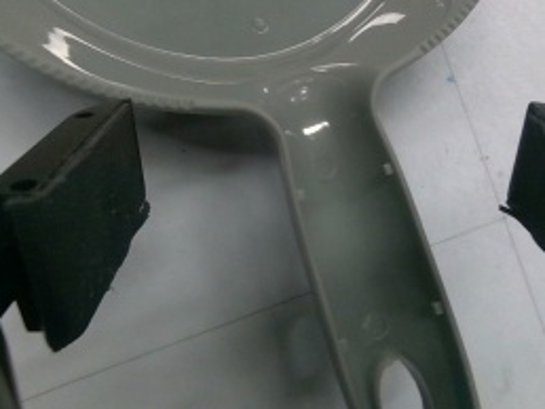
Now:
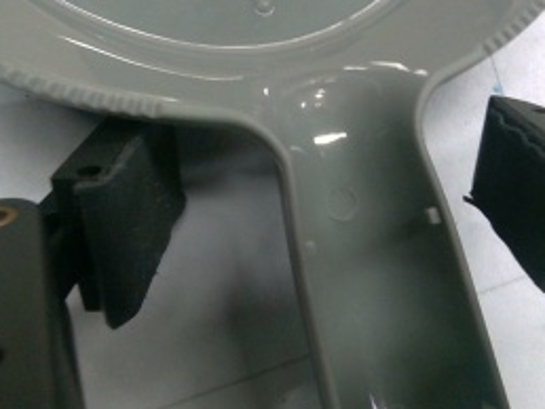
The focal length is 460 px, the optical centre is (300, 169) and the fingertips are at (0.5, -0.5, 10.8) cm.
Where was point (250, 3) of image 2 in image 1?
[249, 24]
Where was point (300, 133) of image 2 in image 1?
[292, 120]
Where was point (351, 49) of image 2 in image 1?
[330, 53]
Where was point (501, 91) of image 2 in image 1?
[454, 81]
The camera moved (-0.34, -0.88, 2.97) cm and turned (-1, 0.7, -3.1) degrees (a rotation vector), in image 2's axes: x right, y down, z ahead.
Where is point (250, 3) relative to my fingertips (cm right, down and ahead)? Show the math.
Same point in image 1: (249, 24)
Lens distortion: small
Corrected for the turn = (249, 24) rotated by (1, -0.7, 3.1) degrees = (251, 12)
Disparity in y = 12 − 3 = 9 px, too small to triangulate
Depth ≈ 10.5 cm
Right of the camera = (x − centre x) × depth ÷ focal length = (250 − 300) × 10.5 ÷ 460 = -1.1 cm
Down from the camera = (y − centre y) × depth ÷ focal length = (3 − 169) × 10.5 ÷ 460 = -3.8 cm
From the fingertips = (right, down, depth) − fingertips = (-1.1, -3.8, 10.5) − (0.5, -0.5, 10.8) = (-1.6, -3.3, -0.3) cm
Would closing now pinch that exact spot? no
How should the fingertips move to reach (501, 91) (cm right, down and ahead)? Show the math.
Same point in image 1: (454, 81)
Lens distortion: small
Corrected for the turn = (454, 81) rotated by (1, -0.7, 3.1) degrees = (453, 81)
Disparity in x = 453 − 501 = -48 px
Pixels from centre = 453 − 300 = 153 px
Depth = (focal length × move right − pixels from centre × move ahead) ÷ disparity = (460 × (-0.34) − 153 × 2.97) ÷ (-48) = (-156.4 − 454.41) ÷ (-48) = -610.81 ÷ (-48) = 12.7 cm
Right of the camera = (x − centre x) × depth ÷ focal length = (501 − 300) × 12.7 ÷ 460 = 5.5 cm
Down from the camera = (y − centre y) × depth ÷ focal length = (91 − 169) × 12.7 ÷ 460 = -2.2 cm
From the fingertips = (right, down, depth) − fingertips = (5.5, -2.2, 12.7) − (0.5, -0.5, 10.8) = (5.0, -1.7, 1.9) cm
Would closing now pinch that exact spot? no
